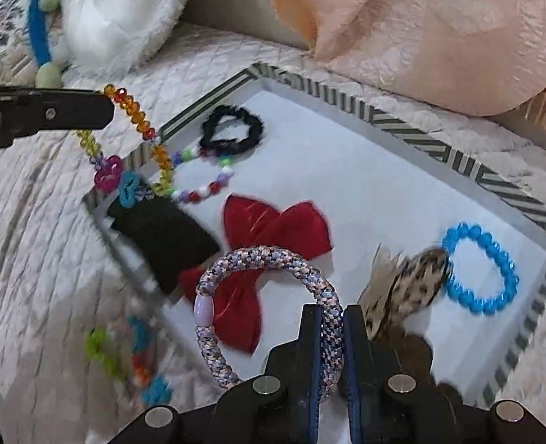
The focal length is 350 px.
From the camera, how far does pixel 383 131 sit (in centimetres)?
27.2

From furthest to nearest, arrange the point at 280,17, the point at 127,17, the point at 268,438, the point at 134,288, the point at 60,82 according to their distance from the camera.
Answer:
the point at 60,82 → the point at 127,17 → the point at 280,17 → the point at 134,288 → the point at 268,438

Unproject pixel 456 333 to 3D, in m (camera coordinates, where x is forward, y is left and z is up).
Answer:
(0.190, -0.114, -0.071)

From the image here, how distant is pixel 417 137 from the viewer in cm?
24.6

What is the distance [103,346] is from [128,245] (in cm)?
9.1

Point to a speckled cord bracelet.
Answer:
[265,260]

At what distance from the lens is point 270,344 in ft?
0.71

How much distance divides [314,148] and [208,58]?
0.27 m

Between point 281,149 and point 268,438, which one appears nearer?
point 268,438

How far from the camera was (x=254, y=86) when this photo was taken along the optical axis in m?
0.36

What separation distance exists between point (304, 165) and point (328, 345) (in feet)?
0.66

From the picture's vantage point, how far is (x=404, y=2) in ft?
0.89

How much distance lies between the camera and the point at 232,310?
21.9cm

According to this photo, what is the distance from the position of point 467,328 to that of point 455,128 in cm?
19.5

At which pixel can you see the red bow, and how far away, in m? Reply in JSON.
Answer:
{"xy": [290, 226], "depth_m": 0.230}

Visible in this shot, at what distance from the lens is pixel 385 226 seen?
24.3cm

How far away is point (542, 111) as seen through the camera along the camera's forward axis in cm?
22.1

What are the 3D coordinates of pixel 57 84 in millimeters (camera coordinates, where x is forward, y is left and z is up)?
(537, 423, 260)

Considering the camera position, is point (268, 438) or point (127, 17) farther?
point (127, 17)
